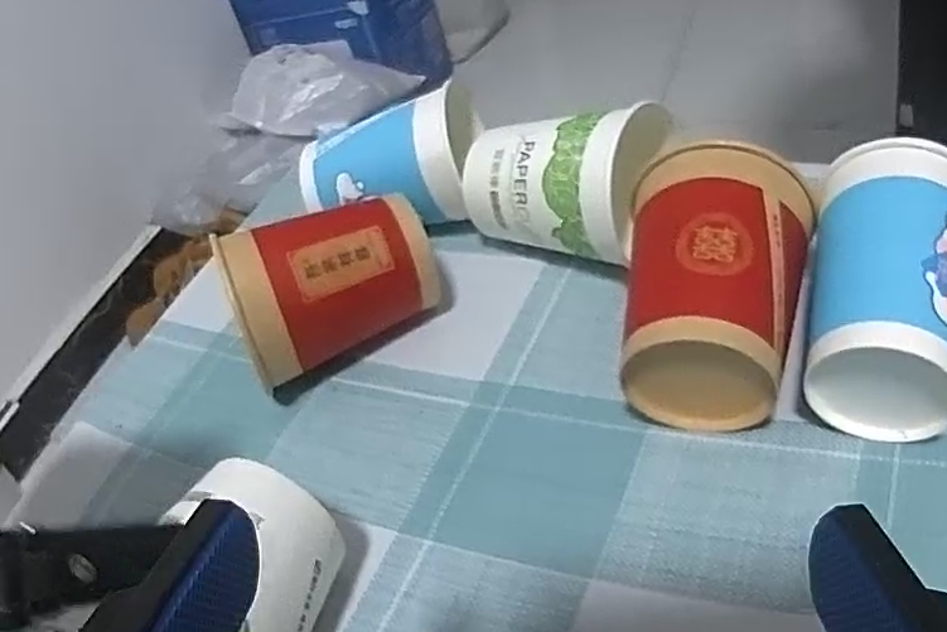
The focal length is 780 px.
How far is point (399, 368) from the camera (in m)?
0.308
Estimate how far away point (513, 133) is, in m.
0.323
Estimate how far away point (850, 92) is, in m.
1.162
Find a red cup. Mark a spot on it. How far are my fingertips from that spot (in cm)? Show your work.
Where the fingertips would meet: pixel (539, 509), depth ~ 12.9 cm
Red cup: pixel (324, 281), depth ~ 28.4 cm
Ahead = object depth - fingertip depth = 28.4 - 12.9 = 15.5 cm
Right of the fingertips ~ -7.9 cm
Down from the fingertips ~ -4.2 cm
Total distance = sqrt(ahead**2 + right**2 + down**2) = sqrt(15.5**2 + (-7.9)**2 + (-4.2)**2) = 17.9 cm
